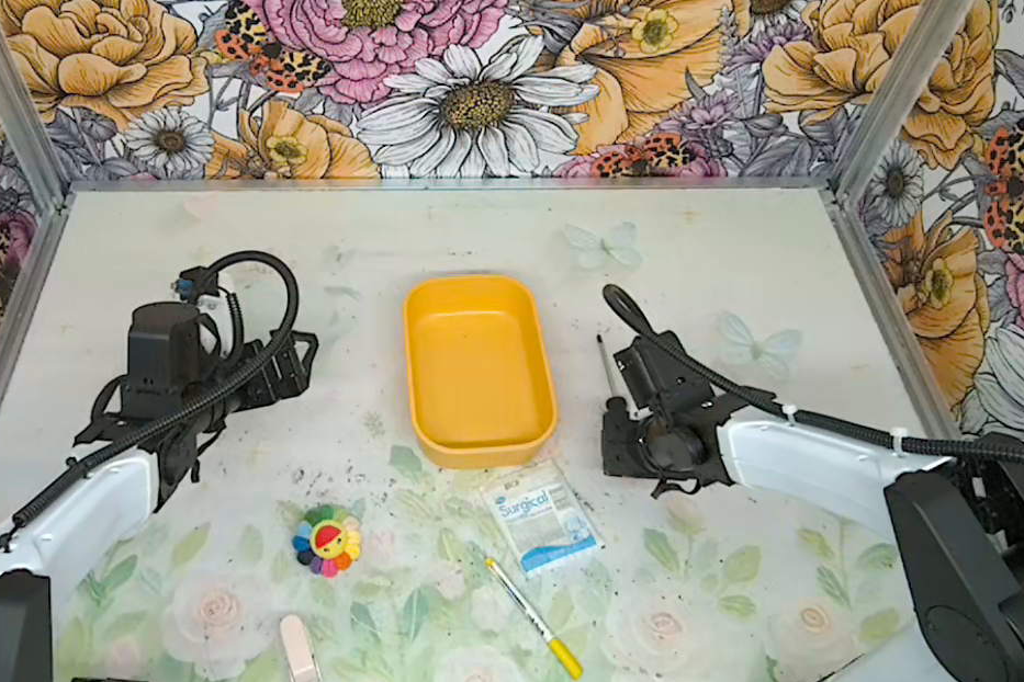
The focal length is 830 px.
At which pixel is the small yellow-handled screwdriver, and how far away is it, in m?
(565, 660), 0.816 m
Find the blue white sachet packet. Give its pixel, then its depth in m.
(544, 529), 0.905 m
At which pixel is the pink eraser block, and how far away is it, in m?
(293, 635), 0.805 m
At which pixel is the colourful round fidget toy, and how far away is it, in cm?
(326, 541), 88.1 cm
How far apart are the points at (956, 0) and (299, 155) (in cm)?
87.8
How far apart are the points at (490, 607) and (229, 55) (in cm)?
75.1
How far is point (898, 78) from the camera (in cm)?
111.1
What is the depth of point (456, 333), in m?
1.06
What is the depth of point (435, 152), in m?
1.24
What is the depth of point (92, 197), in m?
1.25
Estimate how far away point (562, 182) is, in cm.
129.2
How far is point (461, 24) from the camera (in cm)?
107.4
